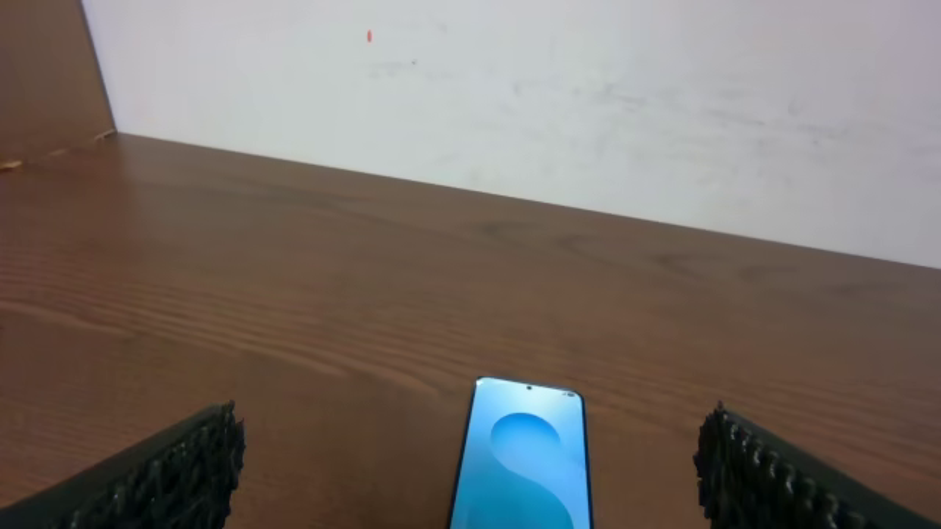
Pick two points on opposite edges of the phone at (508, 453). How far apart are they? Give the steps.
True size ≈ 7.4 cm
Edges: (462, 453), (587, 453)
Size in the image = 587 - 462 = 125 px
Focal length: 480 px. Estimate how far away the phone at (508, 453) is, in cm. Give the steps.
Depth = focal length * true size / size in the image = 480 * 7.4 / 125 = 28.4 cm
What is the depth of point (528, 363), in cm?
35.8
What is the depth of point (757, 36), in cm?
49.6
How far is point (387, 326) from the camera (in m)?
0.373
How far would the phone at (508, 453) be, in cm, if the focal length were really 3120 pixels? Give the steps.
Depth = focal length * true size / size in the image = 3120 * 7.4 / 125 = 184.7 cm
